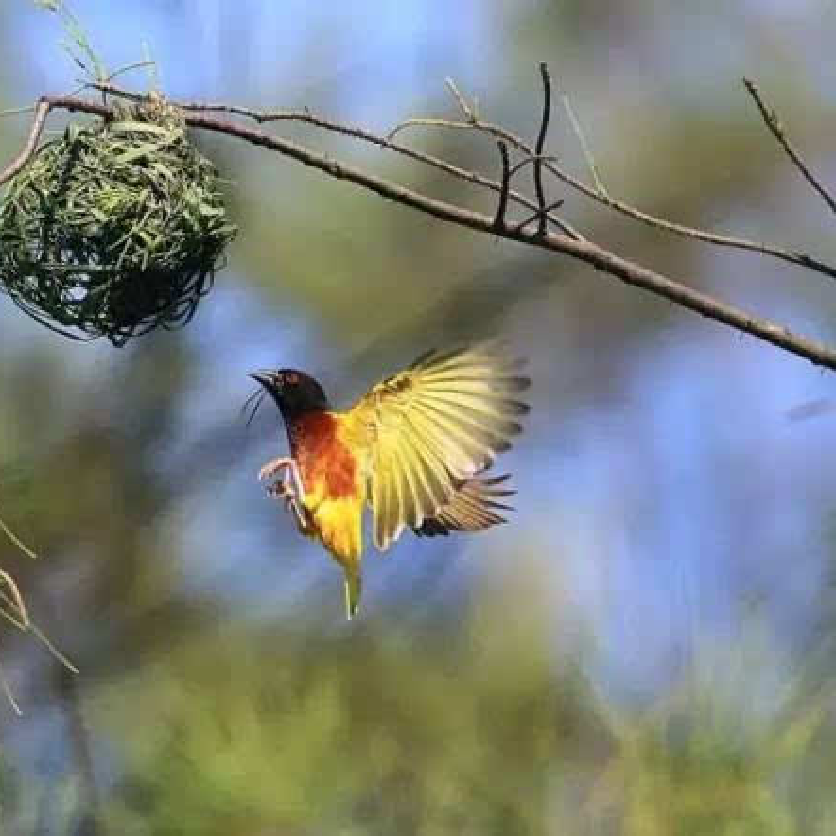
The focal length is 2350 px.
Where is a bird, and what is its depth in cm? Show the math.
Position in the image: (398, 452)
Edge pixels: (271, 496), (522, 401)
Apparent size = sqrt((522 - 271)**2 + (496 - 401)**2) = 268 px
Actual size ~ 14.2 cm
Depth = focal length * actual size / apparent size = 2350 * 14.2 / 268 = 124.5 cm
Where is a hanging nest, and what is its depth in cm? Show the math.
Position in the image: (112, 227)
Edge pixels: (12, 297), (209, 161)
Apparent size = sqrt((209 - 12)**2 + (297 - 161)**2) = 239 px
Actual size ~ 12.3 cm
Depth = focal length * actual size / apparent size = 2350 * 12.3 / 239 = 120.9 cm
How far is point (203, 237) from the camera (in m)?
1.224
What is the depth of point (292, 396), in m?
1.247
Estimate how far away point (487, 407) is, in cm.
123.3
